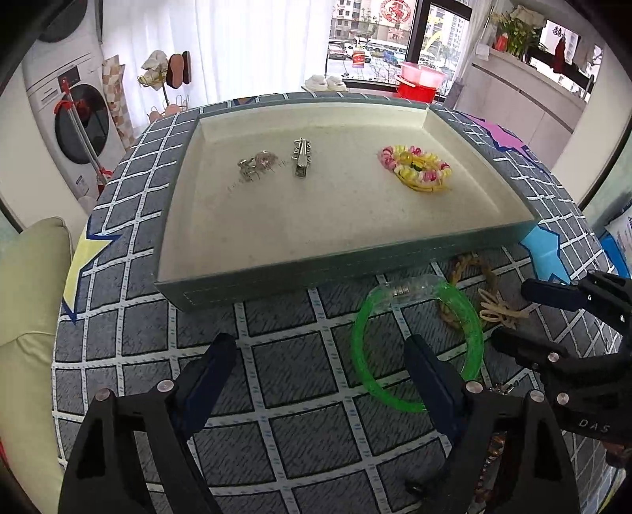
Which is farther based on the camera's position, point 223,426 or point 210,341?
point 210,341

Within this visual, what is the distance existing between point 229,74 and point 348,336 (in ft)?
5.907

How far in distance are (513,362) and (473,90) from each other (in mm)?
2215

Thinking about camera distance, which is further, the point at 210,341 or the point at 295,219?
the point at 295,219

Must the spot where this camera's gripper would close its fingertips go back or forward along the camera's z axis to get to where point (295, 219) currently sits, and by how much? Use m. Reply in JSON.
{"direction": "forward", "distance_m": 0.032}

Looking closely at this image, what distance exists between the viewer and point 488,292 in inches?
5.35

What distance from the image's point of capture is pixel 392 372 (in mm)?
116

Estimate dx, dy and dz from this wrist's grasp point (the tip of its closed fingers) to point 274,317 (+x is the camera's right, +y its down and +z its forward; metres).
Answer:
(-0.023, -0.009, -0.001)

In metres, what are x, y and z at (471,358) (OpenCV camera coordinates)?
(0.081, 0.047, 0.106)

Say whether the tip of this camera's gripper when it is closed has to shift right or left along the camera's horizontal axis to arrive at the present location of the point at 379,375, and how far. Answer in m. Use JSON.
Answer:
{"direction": "right", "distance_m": 0.032}

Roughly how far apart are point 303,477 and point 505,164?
1.383 ft

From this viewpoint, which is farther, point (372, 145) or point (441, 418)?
point (372, 145)

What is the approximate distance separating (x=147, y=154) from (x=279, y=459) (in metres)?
0.322

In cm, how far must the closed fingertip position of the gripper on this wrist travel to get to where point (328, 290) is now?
2.6

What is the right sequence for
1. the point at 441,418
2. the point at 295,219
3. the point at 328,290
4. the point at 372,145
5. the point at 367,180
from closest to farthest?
1. the point at 441,418
2. the point at 328,290
3. the point at 295,219
4. the point at 367,180
5. the point at 372,145

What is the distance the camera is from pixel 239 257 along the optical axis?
144mm

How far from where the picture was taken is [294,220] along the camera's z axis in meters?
0.162

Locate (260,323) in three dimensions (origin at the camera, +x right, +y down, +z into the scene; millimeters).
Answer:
(-31, 28, 127)

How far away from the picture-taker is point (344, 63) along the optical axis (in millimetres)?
1345

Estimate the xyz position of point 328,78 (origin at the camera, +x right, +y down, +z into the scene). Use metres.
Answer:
(0.066, -1.271, 1.248)

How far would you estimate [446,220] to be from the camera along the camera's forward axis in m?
0.173

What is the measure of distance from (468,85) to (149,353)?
2.386 m

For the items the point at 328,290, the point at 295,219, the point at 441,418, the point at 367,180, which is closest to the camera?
the point at 441,418

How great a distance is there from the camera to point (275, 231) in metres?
0.156

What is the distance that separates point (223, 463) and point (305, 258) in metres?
0.111

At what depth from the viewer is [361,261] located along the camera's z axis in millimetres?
123

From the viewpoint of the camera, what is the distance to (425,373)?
0.281 feet
